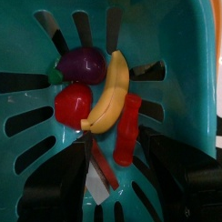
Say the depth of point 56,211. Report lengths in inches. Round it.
About 3 in.
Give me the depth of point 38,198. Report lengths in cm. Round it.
Estimated at 7 cm.
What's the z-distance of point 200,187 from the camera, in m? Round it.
I'd estimate 0.07 m.
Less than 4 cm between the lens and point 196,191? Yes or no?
no
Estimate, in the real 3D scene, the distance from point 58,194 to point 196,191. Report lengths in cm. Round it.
That's roughly 7 cm.
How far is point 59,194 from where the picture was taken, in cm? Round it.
I'd say 7 cm.
